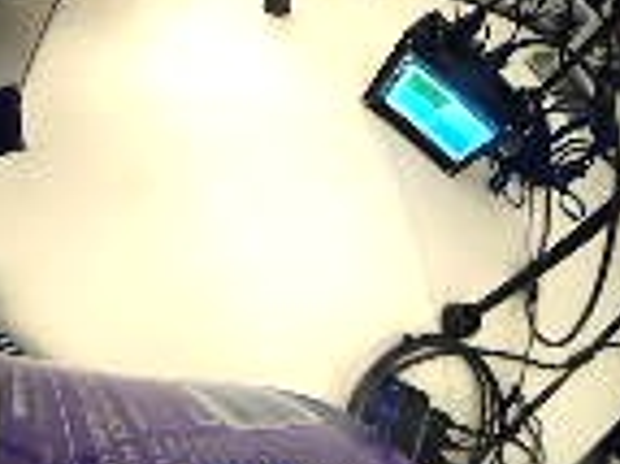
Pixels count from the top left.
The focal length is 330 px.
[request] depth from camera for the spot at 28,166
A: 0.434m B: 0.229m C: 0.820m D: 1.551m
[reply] B
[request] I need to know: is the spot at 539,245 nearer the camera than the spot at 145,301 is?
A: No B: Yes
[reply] A
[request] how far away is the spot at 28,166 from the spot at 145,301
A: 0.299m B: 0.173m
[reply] B
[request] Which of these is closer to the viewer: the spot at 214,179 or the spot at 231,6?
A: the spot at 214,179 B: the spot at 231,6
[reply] A
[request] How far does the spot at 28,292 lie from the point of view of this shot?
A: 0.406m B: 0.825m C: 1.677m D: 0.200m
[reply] D
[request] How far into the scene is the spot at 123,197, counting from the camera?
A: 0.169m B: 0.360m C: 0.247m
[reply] C
